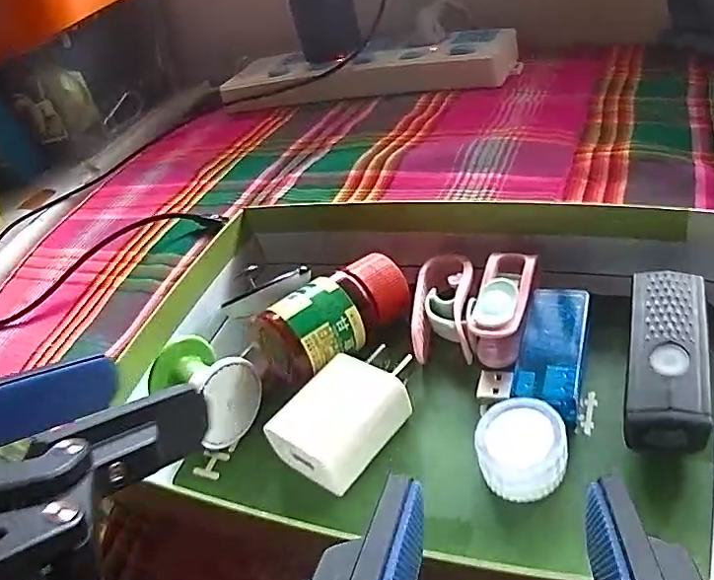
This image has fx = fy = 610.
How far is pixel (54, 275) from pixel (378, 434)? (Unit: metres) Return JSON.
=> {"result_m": 0.305}
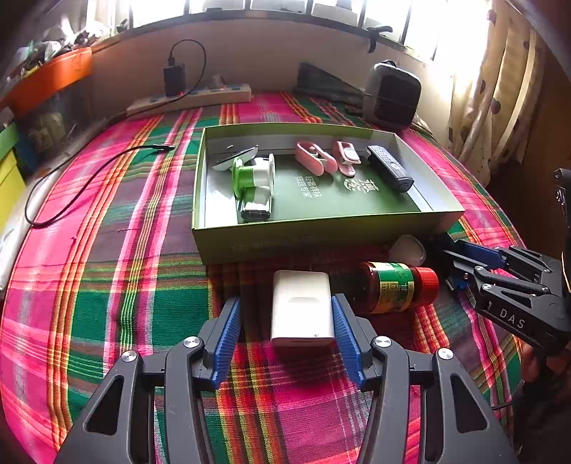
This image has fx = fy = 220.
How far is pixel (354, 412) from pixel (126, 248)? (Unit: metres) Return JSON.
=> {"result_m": 0.193}
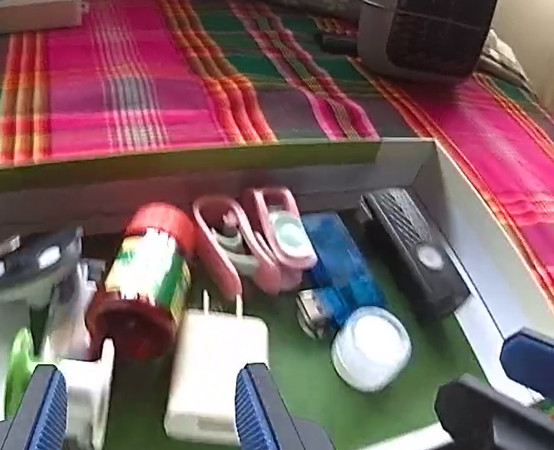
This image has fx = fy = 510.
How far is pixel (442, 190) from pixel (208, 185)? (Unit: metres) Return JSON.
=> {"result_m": 0.129}
